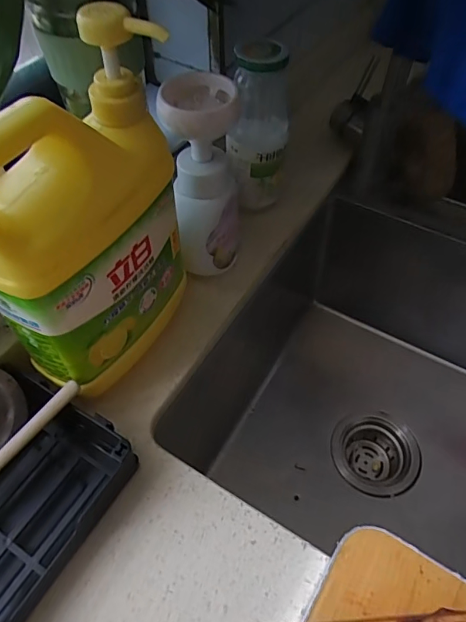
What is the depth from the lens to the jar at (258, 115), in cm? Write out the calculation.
Edge pixels: (266, 38), (249, 209)
Actual size across the line of sight: about 17.4 cm
Apparent size = sqrt((266 - 249)^2 + (209 - 38)^2) = 172 px
Focal length: about 460 px
Depth = focal length * actual size / apparent size = 460 * 17.4 / 172 = 46.5 cm
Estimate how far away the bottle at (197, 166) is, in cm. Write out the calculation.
Edge pixels: (197, 71), (197, 275)
Actual size across the line of sight: about 18.2 cm
Apparent size = 275 - 71 = 204 px
Depth = focal length * actual size / apparent size = 460 * 18.2 / 204 = 41.0 cm
